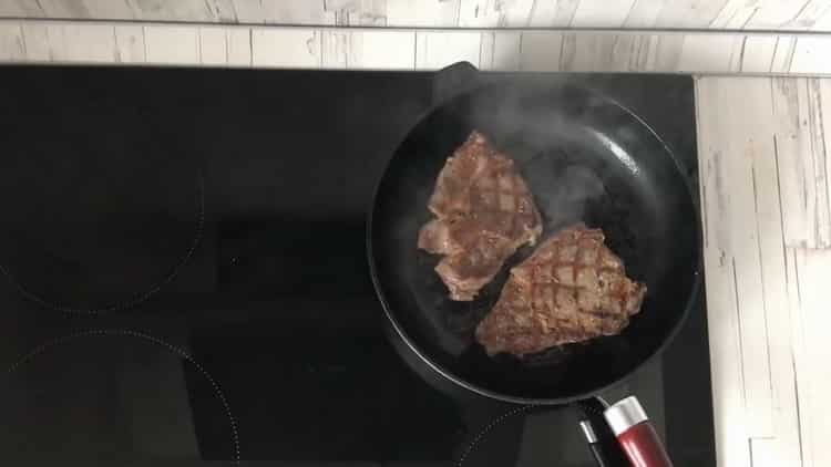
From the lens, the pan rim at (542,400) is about 910 mm away.
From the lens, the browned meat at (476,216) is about 977 mm away.
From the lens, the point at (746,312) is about 1002 mm away.
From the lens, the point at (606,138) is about 1017 mm away.
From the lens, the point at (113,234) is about 978 mm away.
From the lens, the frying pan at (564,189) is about 1005 mm away.
